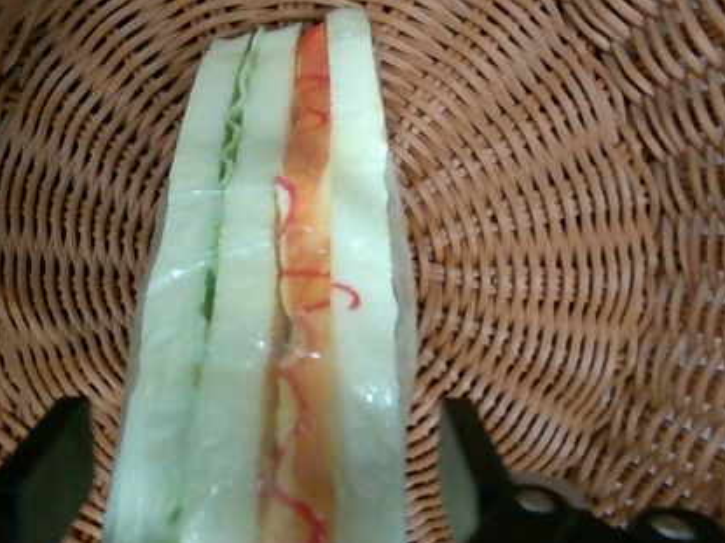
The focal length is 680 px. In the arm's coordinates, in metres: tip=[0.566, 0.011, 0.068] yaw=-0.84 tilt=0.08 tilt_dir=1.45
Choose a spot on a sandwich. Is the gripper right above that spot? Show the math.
Sandwich: at (275, 348)
Spot straight below the gripper: (270, 416)
Error right in the image ≈ 0.006 m
Error up in the image ≈ 0.029 m
Image right, in the arm's axes = (cos(yaw), sin(yaw)) = (cos(-0.84), sin(-0.84)) = (0.667, -0.745)
Image up, in the arm's axes = (-sin(yaw), cos(yaw)) = (0.745, 0.667)
Move = error right × image right + error up × image up = 0.006 × (0.667, -0.745) + 0.029 × (0.745, 0.667) = (0.026, 0.015) m
Target = tip + move = (0.566, 0.011) + (0.026, 0.015) = (0.592, 0.026) m
Length of the move = √(0.026² + 0.015²) = 0.030 m
Lined up (within 0.02 m)? 0.030 ≥ 0.02, so no
